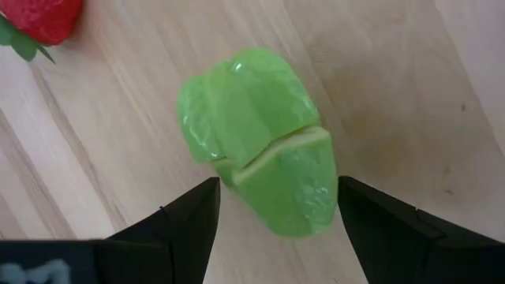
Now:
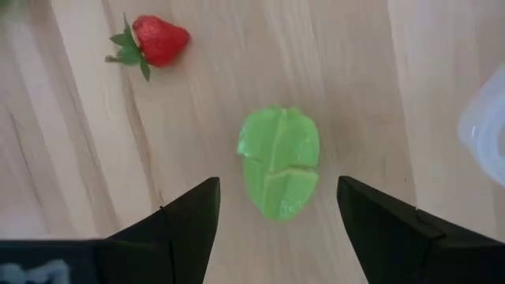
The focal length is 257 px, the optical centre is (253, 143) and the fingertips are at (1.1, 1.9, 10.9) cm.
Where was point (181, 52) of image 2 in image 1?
[83, 14]
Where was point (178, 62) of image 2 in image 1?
[83, 30]
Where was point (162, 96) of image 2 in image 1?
[84, 89]
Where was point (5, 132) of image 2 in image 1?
out of view
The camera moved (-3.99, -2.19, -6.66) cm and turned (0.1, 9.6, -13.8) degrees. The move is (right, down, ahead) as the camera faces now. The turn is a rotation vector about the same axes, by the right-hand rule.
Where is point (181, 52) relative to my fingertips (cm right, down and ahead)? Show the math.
In image 1: (83, 14)
Lens distortion: small
Corrected for the turn = (83, 14) rotated by (-0.1, -9.6, 13.8) degrees = (56, -49)
Disparity in x = 56 - 181 = -125 px
Pixels from centre = 56 - 253 = -197 px
Depth = (focal length * move right - pixels from centre * move ahead) / disparity = (257 * (-3.99) - (-197) * (-6.66)) / (-125) = (-1025.43 - 1312.02) / (-125) = -2337.45 / (-125) = 18.7 cm
Right of the camera = (x - centre x) * depth / focal length = (181 - 253) * 18.7 / 257 = -5.2 cm
Down from the camera = (y - centre y) * depth / focal length = (52 - 143) * 18.7 / 257 = -6.6 cm
From the fingertips = (right, down, depth) - fingertips = (-5.2, -6.6, 18.7) - (1.1, 1.9, 10.9) = (-6.3, -8.5, 7.8) cm
Between the fingers? no
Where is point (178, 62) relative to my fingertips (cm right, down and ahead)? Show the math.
In image 1: (83, 30)
Lens distortion: small
Corrected for the turn = (83, 30) rotated by (-0.1, -9.6, 13.8) degrees = (52, -32)
Disparity in x = 52 - 178 = -126 px
Pixels from centre = 52 - 253 = -201 px
Depth = (focal length * move right - pixels from centre * move ahead) / disparity = (257 * (-3.99) - (-201) * (-6.66)) / (-126) = (-1025.43 - 1338.66) / (-126) = -2364.09 / (-126) = 18.8 cm
Right of the camera = (x - centre x) * depth / focal length = (178 - 253) * 18.8 / 257 = -5.5 cm
Down from the camera = (y - centre y) * depth / focal length = (62 - 143) * 18.8 / 257 = -5.9 cm
From the fingertips = (right, down, depth) - fingertips = (-5.5, -5.9, 18.8) - (1.1, 1.9, 10.9) = (-6.6, -7.8, 7.9) cm
Between the fingers? no
